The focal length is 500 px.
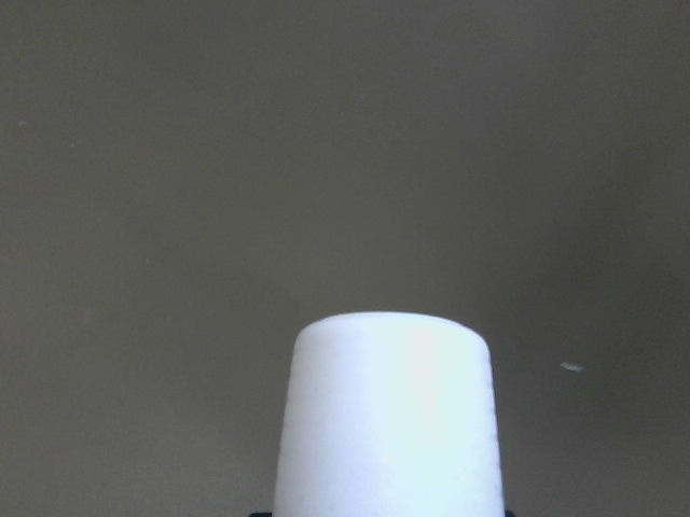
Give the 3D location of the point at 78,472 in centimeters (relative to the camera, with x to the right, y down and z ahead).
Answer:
(-12.8, 10.2, 24.0)

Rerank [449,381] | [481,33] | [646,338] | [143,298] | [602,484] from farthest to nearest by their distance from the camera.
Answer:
[602,484], [646,338], [143,298], [481,33], [449,381]

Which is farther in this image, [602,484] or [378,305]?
[602,484]

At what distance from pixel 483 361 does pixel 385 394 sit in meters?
0.031

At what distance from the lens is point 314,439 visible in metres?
0.103

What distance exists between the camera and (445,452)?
0.321 feet

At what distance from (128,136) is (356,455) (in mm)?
159

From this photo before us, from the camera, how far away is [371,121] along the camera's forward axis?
20.3 cm

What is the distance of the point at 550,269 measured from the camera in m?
0.227

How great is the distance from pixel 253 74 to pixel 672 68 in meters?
0.169

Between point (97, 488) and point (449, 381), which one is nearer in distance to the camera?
point (449, 381)

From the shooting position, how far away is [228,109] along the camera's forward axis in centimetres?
19.7

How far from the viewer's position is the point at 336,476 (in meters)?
0.096

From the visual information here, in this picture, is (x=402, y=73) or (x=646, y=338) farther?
(x=646, y=338)

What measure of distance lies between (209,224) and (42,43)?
3.51 inches

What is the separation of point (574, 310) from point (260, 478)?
17.2 cm

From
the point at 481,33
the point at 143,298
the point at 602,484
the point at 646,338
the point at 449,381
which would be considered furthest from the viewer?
the point at 602,484

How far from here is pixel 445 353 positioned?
110mm

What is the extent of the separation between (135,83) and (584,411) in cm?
25.3

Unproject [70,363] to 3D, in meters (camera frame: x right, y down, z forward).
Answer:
(-0.123, 0.046, 0.224)

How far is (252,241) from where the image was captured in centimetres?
21.4

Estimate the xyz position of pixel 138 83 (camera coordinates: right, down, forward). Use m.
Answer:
(-0.079, -0.068, 0.191)

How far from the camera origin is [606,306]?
0.234 meters
